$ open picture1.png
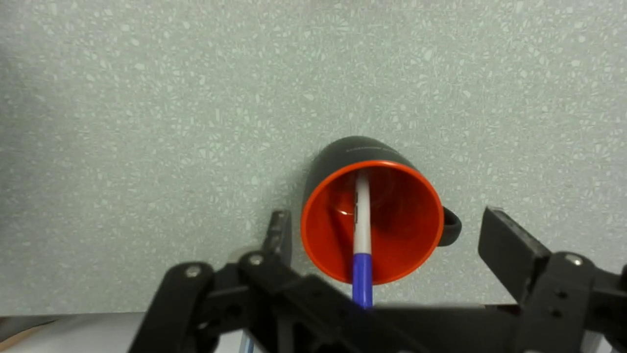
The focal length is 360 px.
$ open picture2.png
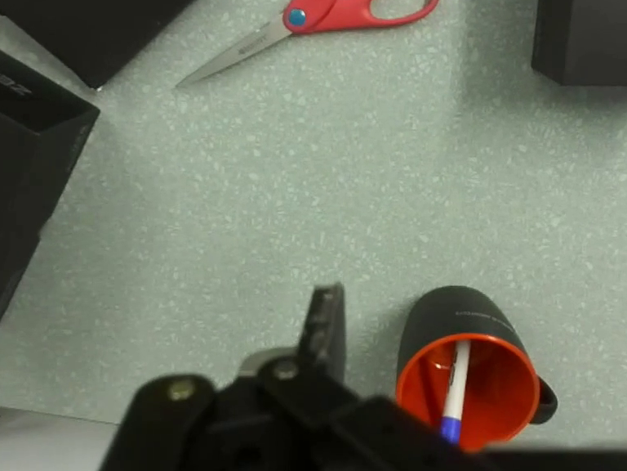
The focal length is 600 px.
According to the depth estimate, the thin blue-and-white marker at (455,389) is 382 millimeters from the camera.
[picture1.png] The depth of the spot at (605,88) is 275 millimeters.
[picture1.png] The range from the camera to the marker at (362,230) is 238 millimeters.
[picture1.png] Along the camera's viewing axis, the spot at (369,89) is 272 millimeters out.
